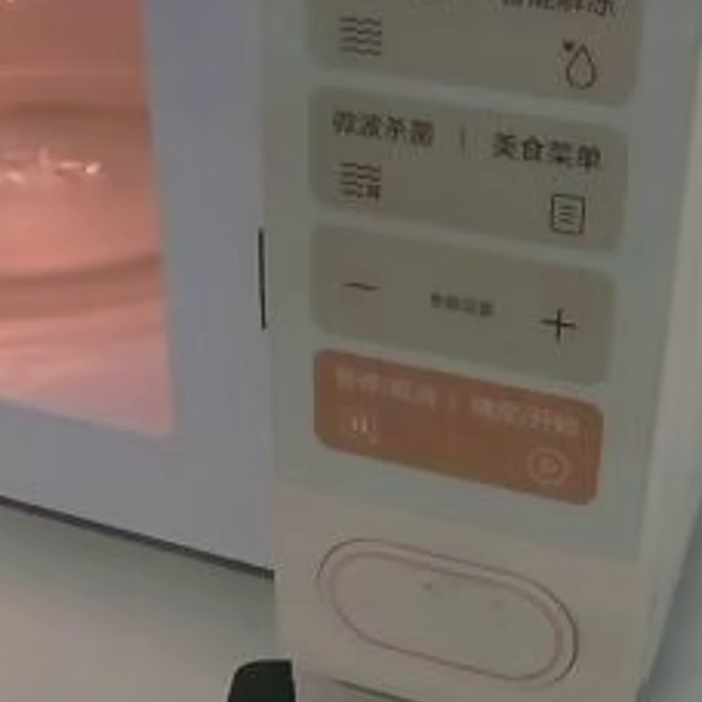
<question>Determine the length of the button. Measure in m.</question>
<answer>Roughly 0.059 metres.</answer>
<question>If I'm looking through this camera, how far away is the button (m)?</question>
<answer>Roughly 0.258 metres.</answer>
